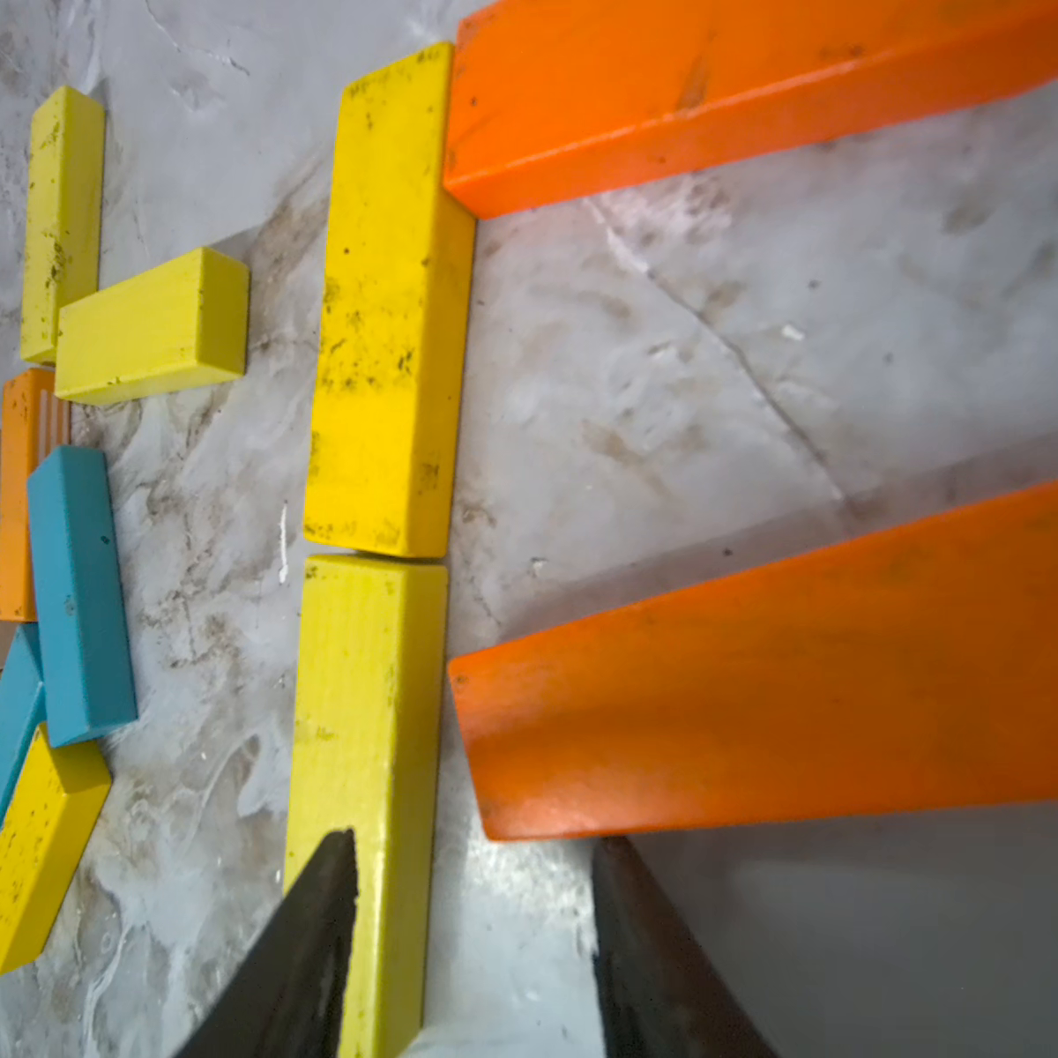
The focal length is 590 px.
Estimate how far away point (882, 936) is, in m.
0.08
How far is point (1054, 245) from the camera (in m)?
0.07
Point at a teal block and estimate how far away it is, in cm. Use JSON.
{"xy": [71, 534], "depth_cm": 19.2}
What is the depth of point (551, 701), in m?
0.09
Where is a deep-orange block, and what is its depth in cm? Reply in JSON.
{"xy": [1001, 651], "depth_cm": 6.1}
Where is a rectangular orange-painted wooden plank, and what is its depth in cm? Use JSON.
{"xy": [37, 416], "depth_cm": 21.9}
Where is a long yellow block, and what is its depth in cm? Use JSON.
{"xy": [401, 233], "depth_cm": 11.2}
